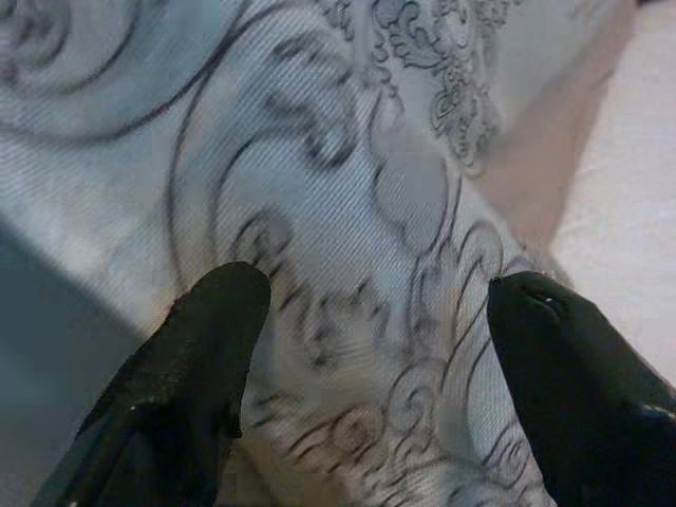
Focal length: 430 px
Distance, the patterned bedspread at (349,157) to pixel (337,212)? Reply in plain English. The patterned bedspread at (349,157) and pixel (337,212) are 1.5 cm apart.
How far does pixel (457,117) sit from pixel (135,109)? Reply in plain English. Pixel (135,109) and pixel (457,117) sit about 28.3 cm from each other.
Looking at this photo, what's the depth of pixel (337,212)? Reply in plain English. Pixel (337,212) is at a depth of 11.6 cm.
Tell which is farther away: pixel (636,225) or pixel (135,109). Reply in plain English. As for pixel (636,225) and pixel (135,109), the farther away is pixel (636,225).
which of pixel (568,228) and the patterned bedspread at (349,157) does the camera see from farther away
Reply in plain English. Depth comparison of pixel (568,228) and the patterned bedspread at (349,157): the farther is pixel (568,228).
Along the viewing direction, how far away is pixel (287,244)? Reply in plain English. Along the camera's viewing axis, pixel (287,244) is 11.4 cm out.
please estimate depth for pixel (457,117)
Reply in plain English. The camera sees pixel (457,117) at a depth of 33.7 cm.
